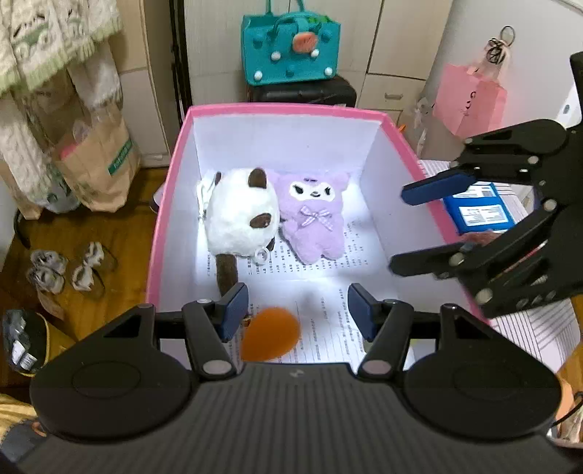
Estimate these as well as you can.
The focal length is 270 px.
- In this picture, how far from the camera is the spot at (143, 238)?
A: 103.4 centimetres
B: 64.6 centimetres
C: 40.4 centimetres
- A
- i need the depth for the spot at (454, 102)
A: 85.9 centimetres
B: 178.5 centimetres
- A
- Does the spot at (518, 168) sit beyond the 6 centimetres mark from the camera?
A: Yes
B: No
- A
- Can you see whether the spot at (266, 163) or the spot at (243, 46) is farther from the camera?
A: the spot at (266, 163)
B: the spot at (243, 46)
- B
